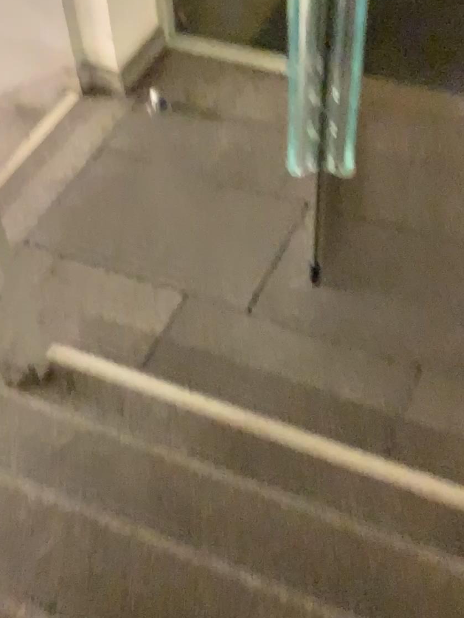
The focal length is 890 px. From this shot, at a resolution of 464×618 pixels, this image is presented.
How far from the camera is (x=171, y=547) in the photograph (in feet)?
6.11

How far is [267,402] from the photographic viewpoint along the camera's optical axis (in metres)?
2.65

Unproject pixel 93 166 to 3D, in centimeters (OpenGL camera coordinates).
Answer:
(-54, 55, -344)

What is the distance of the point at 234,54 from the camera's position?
387cm

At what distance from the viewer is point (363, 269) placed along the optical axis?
3.00m

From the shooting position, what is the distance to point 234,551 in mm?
2005

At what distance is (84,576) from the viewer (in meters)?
1.81

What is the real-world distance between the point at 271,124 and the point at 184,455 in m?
1.72

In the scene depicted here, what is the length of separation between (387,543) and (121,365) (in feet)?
3.34

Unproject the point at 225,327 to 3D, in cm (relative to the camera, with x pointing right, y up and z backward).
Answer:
(-2, -6, -286)

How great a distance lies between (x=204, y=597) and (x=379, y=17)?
3.05 m

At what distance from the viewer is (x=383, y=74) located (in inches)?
147

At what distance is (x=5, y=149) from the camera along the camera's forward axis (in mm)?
3607

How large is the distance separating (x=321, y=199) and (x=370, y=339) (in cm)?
54

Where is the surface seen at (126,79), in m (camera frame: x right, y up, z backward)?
(-0.45, 0.97, -3.76)

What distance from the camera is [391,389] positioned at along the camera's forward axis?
2.67 meters
